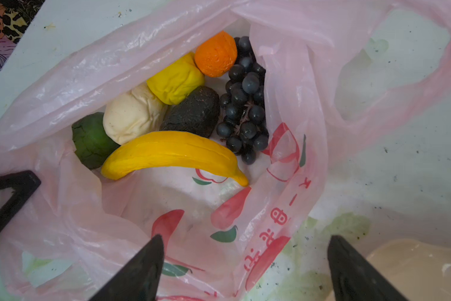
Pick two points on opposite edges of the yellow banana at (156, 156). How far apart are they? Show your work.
True span ≈ 13.8 cm
Edges: (111, 154), (237, 160)
Apparent span = sqrt((237 - 111)^2 + (160 - 154)^2) = 126 px
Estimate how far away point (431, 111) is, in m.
0.238
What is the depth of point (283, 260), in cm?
21.9
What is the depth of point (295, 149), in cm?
18.1
